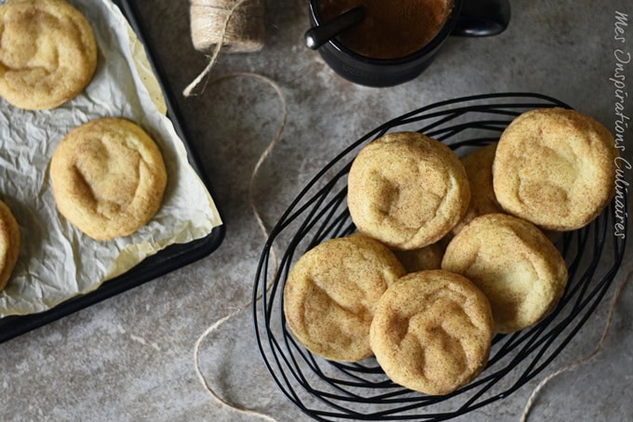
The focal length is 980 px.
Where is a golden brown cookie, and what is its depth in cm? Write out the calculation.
Pixel: (509, 268)
Opposite edges: (465, 226), (551, 309)
Size in pixels = sqrt((551 - 465)^2 + (309 - 226)^2) = 120 px
True size ≈ 7.2 cm
Depth = focal length * true size / size in pixels = 980 * 7.2 / 120 = 58.8 cm
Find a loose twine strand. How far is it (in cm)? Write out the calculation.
Pixel: (198, 89)
Opposite edges: (232, 409), (243, 0)
Size in pixels = sqrt((243 - 232)^2 + (409 - 0)^2) = 409 px
True size ≈ 28.6 cm
Depth = focal length * true size / size in pixels = 980 * 28.6 / 409 = 68.5 cm
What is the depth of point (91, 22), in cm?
67.4
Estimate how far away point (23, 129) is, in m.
0.670
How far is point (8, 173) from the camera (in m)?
0.667
